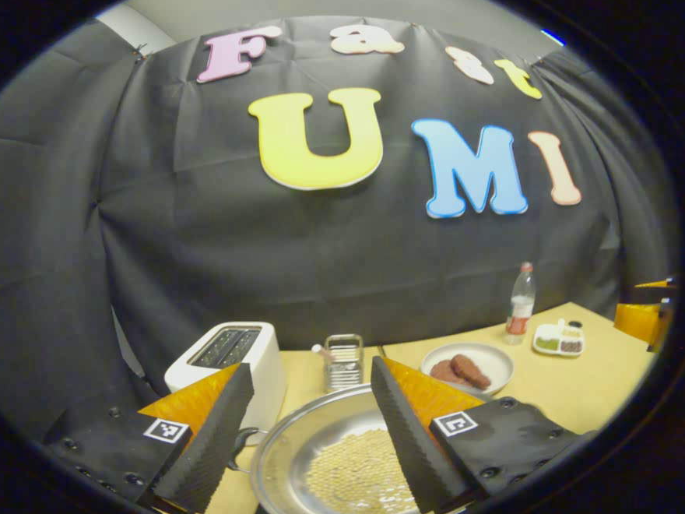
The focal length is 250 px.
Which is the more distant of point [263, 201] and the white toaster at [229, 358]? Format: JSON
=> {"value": "point [263, 201]"}
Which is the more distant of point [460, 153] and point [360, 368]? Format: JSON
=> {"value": "point [460, 153]"}
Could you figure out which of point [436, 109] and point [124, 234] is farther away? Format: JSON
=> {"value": "point [436, 109]"}
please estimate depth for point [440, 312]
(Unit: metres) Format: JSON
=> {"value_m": 0.629}
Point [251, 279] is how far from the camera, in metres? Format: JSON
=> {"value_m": 0.570}
